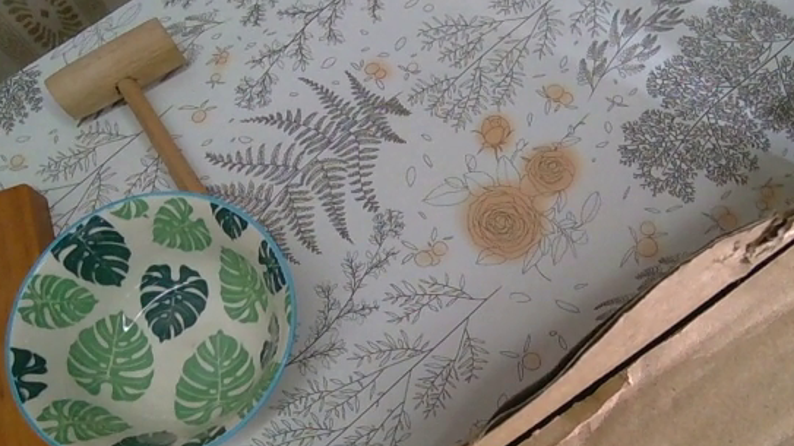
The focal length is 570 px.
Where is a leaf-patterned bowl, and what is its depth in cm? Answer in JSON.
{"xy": [152, 322], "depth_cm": 28.5}
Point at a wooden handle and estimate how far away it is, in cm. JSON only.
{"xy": [184, 177], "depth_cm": 30.7}
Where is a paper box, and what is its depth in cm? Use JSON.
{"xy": [698, 433], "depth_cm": 26.8}
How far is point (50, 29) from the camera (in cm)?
35.8
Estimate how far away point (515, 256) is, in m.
0.304
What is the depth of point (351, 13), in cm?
35.3
